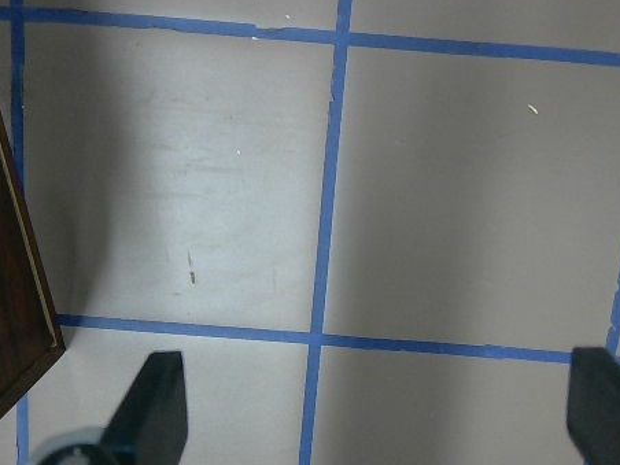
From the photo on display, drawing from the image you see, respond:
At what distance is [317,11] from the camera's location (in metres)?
0.460

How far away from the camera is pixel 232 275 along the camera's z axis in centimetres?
51.0

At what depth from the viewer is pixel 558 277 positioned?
19.85 inches

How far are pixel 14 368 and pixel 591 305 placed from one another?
43.4 cm

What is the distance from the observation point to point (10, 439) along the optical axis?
0.548 metres

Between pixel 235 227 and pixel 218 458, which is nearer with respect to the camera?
pixel 235 227

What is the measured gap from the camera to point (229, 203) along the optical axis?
49.6cm

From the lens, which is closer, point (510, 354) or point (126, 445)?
point (126, 445)

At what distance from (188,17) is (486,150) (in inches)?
9.49

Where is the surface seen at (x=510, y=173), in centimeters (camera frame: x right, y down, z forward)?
(15.3, -4.5, 48.5)

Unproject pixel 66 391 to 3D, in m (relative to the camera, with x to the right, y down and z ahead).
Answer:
(-0.199, 0.130, 0.536)

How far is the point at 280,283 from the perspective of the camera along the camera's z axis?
510 mm

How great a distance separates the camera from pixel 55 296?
0.517 m

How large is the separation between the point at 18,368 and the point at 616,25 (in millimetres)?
491

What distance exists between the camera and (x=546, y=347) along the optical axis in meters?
0.518

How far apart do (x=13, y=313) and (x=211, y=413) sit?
0.177 meters

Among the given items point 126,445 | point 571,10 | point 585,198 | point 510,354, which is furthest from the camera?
point 510,354

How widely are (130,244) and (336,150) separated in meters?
0.176

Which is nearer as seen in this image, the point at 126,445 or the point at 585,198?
the point at 126,445

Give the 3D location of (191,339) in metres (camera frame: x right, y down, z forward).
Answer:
(-0.095, 0.086, 0.524)

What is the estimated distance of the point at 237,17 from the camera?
0.463 metres

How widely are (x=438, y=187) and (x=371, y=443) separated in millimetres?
223

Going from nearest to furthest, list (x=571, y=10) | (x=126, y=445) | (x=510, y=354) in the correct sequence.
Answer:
(x=126, y=445) < (x=571, y=10) < (x=510, y=354)
